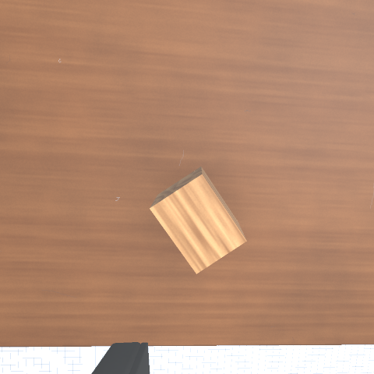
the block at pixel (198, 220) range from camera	19cm.
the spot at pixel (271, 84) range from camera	22cm.
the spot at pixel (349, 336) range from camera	24cm.
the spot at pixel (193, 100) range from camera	22cm.
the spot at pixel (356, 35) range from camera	21cm.
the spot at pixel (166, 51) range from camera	22cm.
